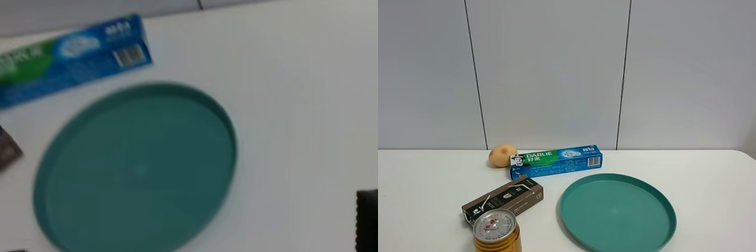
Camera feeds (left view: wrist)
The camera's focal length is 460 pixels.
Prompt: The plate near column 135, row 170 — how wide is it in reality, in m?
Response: Approx. 0.203 metres.

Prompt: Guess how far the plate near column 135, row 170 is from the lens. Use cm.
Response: Approx. 46.4 centimetres.

